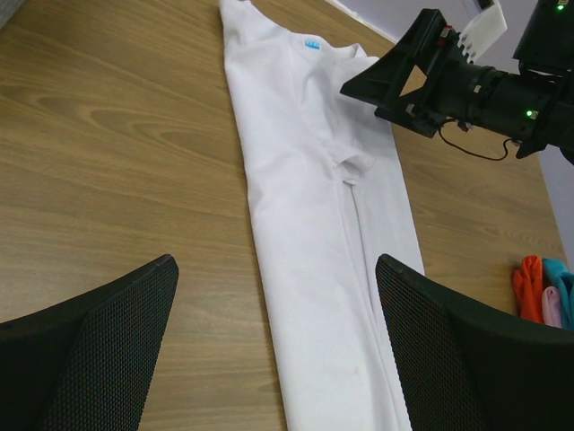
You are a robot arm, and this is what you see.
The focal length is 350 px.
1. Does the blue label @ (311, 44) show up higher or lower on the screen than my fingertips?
higher
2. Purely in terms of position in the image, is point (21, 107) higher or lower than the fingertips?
higher
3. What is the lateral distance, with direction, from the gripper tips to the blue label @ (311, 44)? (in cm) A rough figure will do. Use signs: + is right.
4
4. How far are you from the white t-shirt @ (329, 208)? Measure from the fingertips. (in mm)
253
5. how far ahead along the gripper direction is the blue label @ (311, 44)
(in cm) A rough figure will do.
39
